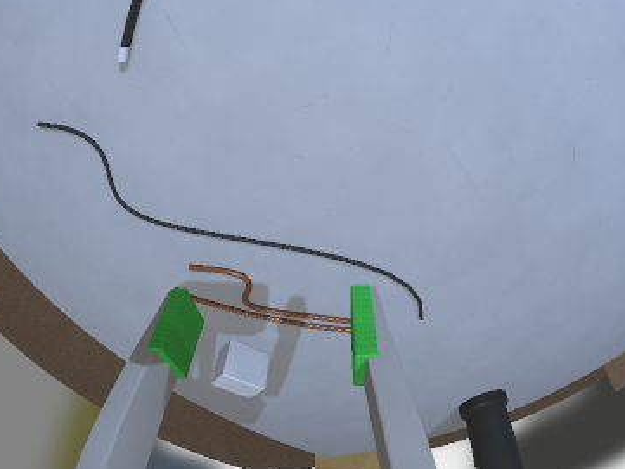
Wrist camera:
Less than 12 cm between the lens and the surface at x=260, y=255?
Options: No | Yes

No

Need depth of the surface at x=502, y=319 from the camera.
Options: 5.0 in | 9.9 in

9.9 in

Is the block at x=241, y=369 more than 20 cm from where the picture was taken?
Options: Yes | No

Yes

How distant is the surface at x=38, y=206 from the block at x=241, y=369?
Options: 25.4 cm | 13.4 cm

25.4 cm

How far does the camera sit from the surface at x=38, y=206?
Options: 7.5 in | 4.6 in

7.5 in

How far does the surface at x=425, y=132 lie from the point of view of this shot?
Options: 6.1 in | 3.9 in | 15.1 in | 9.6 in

6.1 in

